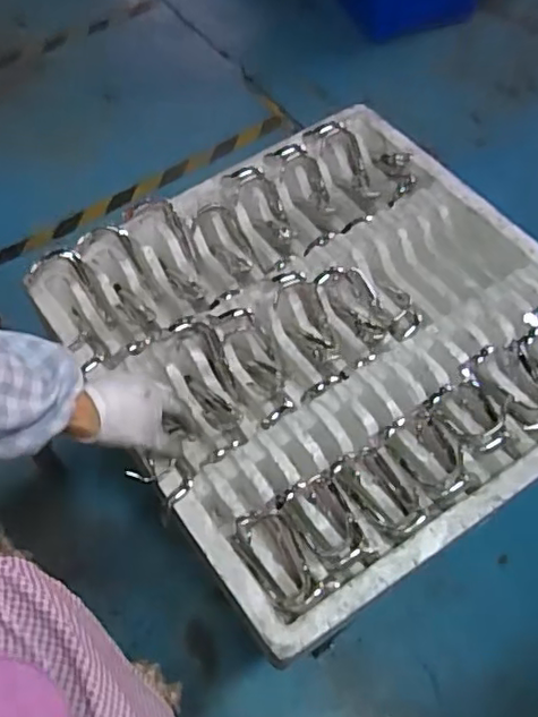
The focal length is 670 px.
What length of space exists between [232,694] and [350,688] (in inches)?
7.68

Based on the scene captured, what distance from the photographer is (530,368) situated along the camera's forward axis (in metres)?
0.82

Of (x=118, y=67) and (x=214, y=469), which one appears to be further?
(x=118, y=67)

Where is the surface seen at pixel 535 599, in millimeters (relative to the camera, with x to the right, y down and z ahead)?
(468, 430, 1217)

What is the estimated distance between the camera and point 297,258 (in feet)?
2.87

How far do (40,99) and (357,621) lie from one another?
71.83 inches

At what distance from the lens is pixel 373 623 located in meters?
1.17

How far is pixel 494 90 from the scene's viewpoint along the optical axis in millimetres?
2129

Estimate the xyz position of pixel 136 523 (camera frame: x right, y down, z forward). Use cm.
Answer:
(-24.7, 30.8, 121.6)

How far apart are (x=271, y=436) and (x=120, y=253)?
33.0cm

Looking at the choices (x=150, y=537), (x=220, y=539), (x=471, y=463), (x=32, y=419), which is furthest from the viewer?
(x=150, y=537)

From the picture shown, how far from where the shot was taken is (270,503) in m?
0.68

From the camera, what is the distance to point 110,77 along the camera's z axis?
6.878ft

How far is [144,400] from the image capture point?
0.61 metres

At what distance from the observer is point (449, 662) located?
3.757ft

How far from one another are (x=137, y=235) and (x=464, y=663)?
34.78 inches

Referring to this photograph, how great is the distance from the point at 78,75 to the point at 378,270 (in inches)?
65.37

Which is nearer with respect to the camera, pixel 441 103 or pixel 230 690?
pixel 230 690

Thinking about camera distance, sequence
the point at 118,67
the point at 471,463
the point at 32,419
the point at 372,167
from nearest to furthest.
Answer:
the point at 32,419
the point at 471,463
the point at 372,167
the point at 118,67

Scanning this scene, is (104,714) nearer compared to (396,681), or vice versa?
(104,714)

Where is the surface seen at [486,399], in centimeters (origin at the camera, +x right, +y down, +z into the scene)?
(24.2, 4.8, 78.3)

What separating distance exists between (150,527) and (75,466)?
18.1 cm

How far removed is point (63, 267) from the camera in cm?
83.8
